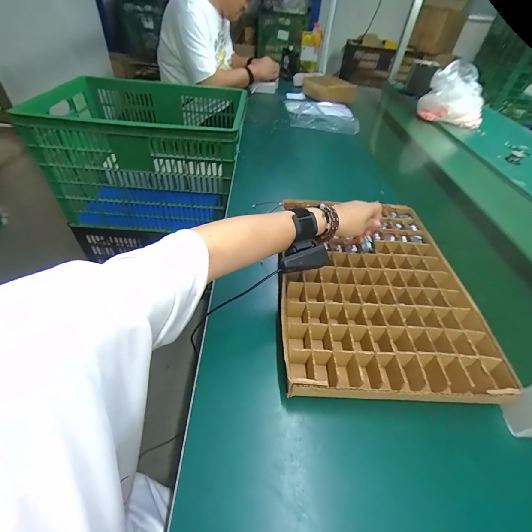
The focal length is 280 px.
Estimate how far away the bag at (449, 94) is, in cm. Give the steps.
Endpoints: (457, 58), (457, 126)
Physical size: about 26.6 cm
Size in the image = 126 - 58 = 68 px
Depth = focal length * physical size / size in the image = 280 * 26.6 / 68 = 109.5 cm
